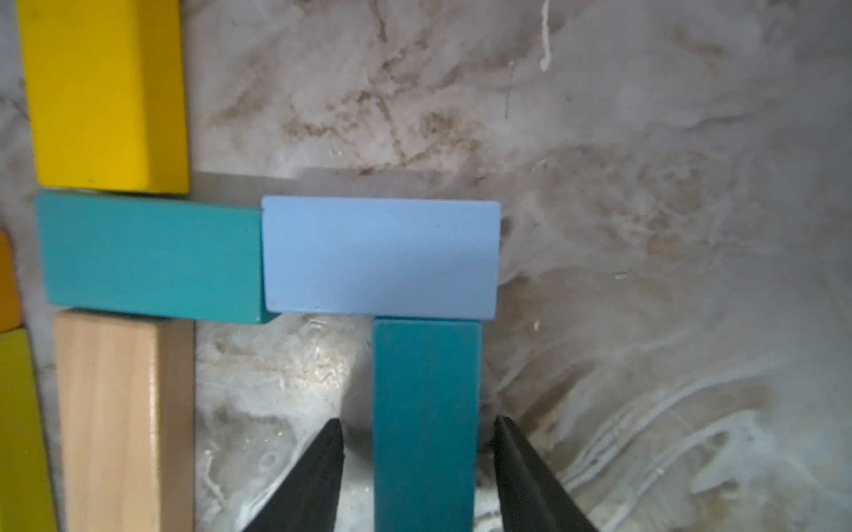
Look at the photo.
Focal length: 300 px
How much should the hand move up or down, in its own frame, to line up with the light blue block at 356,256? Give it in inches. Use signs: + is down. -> -2.2
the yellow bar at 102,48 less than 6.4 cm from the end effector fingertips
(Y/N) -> N
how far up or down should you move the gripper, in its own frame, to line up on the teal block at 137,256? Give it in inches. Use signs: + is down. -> -2.2
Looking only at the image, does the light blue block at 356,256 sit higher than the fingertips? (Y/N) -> Y
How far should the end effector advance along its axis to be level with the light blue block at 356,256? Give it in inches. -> 0.2
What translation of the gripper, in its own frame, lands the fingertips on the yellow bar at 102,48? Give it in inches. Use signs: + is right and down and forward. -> -3.0, -3.9, 0.9
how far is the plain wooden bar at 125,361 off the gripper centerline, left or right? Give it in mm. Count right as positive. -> -82
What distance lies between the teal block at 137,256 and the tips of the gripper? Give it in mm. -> 93
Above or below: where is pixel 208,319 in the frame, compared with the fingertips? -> above
